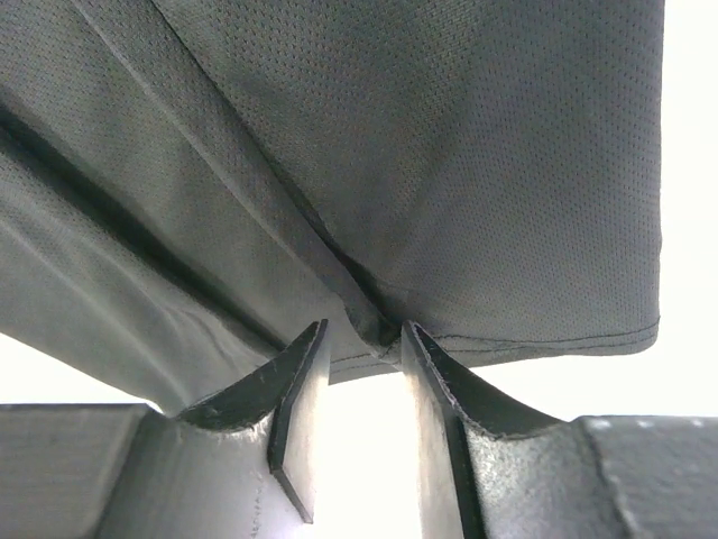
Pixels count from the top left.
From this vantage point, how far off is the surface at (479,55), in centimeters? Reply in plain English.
From the lens, the surface at (479,55) is about 9.3 centimeters away.
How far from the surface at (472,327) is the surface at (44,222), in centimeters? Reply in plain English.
A straight line from the surface at (44,222) to the surface at (472,327) would be 14.5 centimeters long.
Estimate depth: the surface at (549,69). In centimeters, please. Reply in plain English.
The depth of the surface at (549,69) is 9.3 centimeters.
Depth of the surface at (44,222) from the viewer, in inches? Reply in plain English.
In this image, the depth of the surface at (44,222) is roughly 5.5 inches.
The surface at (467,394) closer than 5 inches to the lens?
yes
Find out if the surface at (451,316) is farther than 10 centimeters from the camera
yes
